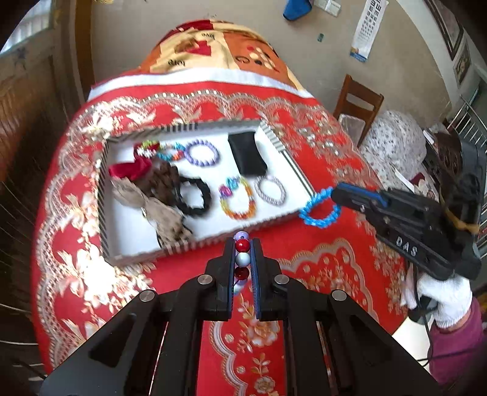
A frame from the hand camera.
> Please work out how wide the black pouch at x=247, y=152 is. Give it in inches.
Somewhere near 1.8 inches.
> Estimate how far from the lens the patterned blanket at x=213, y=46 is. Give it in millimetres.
The camera is 459 millimetres from the patterned blanket at x=213, y=46.
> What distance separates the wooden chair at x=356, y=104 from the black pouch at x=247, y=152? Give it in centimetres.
About 108.5 centimetres, straight-line.
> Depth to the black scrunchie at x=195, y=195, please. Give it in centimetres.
Roughly 28.7 centimetres from the viewpoint.
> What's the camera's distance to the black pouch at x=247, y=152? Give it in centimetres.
Around 32.6 centimetres.
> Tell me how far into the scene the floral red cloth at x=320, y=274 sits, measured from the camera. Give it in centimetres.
Close to 26.4 centimetres.
